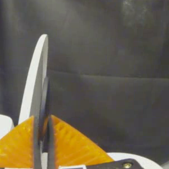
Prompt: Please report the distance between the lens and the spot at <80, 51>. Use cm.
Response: 66.7 cm

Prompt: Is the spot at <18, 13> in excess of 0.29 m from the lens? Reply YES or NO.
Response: YES

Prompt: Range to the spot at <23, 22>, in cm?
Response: 60.8 cm

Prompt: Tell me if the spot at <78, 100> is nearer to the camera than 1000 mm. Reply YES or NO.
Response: YES

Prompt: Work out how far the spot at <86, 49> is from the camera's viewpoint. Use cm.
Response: 66.7 cm

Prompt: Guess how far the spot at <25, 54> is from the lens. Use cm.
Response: 64.5 cm

